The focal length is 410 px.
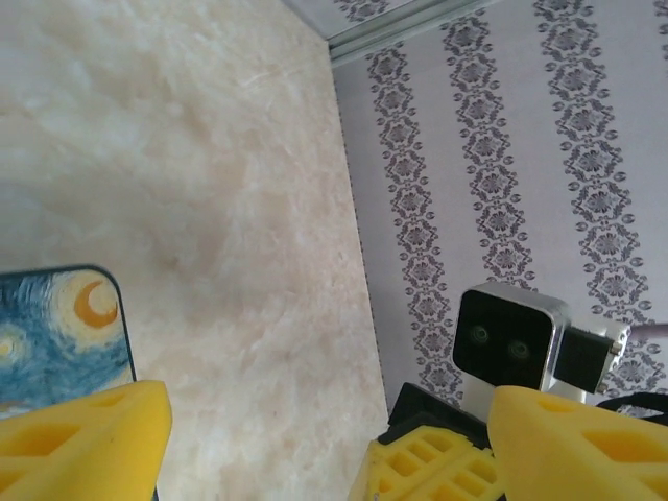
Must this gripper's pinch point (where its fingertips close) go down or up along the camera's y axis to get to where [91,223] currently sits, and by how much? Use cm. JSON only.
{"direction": "up", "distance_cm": 5.3}

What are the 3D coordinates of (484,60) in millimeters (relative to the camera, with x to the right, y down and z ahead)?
(247, -303, 637)

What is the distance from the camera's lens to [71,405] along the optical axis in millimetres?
78

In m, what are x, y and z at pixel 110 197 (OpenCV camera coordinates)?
(-0.145, -0.037, 0.272)

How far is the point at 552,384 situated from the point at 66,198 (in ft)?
0.914

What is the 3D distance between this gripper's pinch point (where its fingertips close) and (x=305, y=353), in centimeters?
37.1

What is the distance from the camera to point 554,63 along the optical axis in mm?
593

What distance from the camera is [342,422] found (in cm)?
50.4

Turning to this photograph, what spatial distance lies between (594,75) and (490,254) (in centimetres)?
28.8

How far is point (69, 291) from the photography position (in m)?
0.164

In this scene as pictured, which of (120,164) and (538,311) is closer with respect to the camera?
(538,311)

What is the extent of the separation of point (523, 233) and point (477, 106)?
21.1 centimetres

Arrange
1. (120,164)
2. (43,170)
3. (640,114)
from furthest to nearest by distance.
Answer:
(640,114)
(120,164)
(43,170)

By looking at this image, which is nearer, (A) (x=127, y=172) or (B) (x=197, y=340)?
(A) (x=127, y=172)

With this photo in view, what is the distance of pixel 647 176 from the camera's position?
547mm

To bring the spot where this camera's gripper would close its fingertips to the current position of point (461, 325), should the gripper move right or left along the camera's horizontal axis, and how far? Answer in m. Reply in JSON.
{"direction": "right", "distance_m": 0.062}

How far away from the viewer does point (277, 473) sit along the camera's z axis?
37.8 centimetres

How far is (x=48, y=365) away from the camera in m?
0.153

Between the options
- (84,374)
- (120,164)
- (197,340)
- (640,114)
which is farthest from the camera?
(640,114)

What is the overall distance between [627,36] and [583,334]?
591 mm

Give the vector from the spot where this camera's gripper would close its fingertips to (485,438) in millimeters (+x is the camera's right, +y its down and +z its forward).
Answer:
(66, 44, 79)

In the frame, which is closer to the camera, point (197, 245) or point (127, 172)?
point (127, 172)

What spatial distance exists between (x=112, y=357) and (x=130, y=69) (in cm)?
22.9

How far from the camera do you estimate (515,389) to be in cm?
8.6

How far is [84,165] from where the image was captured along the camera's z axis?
259 mm

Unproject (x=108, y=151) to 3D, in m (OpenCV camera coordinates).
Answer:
(-0.148, -0.069, 0.276)

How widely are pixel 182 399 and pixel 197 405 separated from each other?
1.7cm
